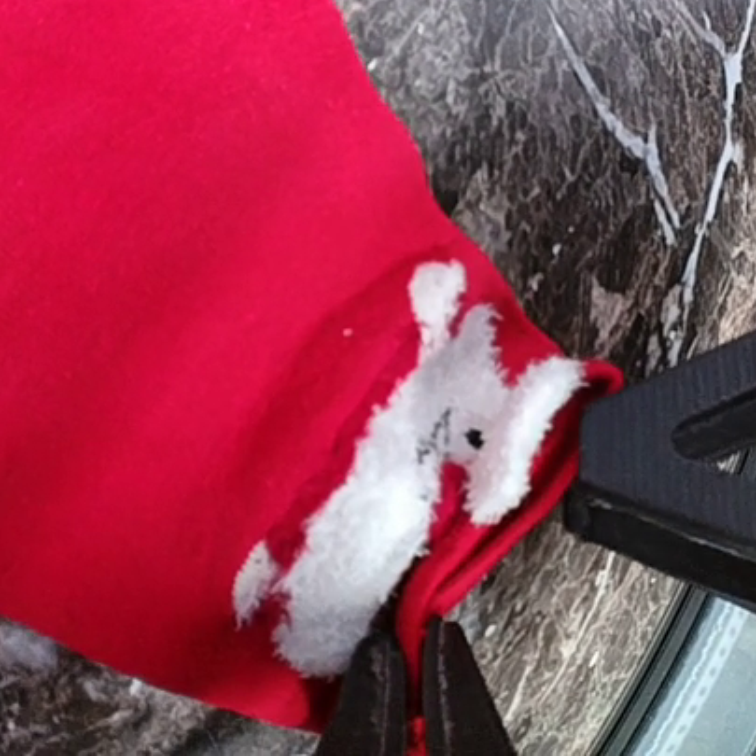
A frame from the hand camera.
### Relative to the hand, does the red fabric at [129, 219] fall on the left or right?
From what I can see, left.

